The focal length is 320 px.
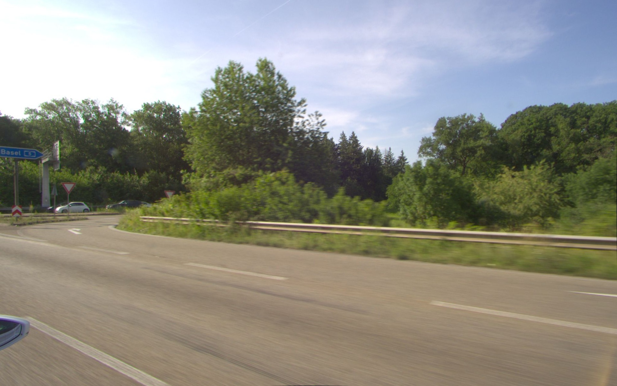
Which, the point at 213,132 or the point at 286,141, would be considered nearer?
the point at 213,132

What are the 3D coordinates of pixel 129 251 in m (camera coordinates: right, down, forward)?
(-5.58, 1.58, 9.84)

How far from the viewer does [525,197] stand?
131ft

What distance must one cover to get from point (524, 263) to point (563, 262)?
744 millimetres

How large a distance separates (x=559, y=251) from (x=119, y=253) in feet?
39.1

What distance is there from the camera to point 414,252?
8905 mm

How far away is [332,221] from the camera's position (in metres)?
12.6

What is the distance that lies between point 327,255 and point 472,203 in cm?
3245

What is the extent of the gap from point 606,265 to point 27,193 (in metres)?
62.5

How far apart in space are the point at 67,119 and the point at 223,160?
67.4m

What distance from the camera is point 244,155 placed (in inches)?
850

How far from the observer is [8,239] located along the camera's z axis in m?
12.8

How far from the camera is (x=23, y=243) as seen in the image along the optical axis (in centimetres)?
1157

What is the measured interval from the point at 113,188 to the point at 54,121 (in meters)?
28.4

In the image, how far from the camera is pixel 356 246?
32.7 ft

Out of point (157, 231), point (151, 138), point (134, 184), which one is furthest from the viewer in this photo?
point (151, 138)

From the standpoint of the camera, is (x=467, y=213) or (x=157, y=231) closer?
(x=157, y=231)

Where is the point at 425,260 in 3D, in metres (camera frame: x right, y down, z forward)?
(3.14, 1.58, 8.44)

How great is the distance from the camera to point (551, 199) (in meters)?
40.4

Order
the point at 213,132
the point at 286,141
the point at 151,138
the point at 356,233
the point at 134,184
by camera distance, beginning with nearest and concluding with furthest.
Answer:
the point at 356,233 < the point at 213,132 < the point at 286,141 < the point at 134,184 < the point at 151,138

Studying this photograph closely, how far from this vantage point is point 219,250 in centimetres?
1031

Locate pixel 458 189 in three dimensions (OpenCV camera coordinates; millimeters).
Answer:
(15979, -918, 33776)

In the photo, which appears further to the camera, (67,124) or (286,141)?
(67,124)
